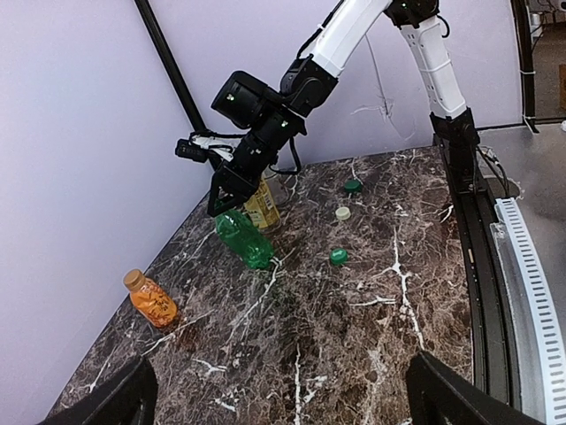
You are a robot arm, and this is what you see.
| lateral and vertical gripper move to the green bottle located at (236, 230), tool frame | left 2.9 inches, down 6.0 inches |
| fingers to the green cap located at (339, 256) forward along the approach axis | 14.8 inches |
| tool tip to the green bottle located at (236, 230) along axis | 15.8 inches |
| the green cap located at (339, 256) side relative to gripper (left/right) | right |
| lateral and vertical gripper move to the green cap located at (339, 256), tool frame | right 4.1 inches, down 7.4 inches |
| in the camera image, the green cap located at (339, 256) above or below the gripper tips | above |
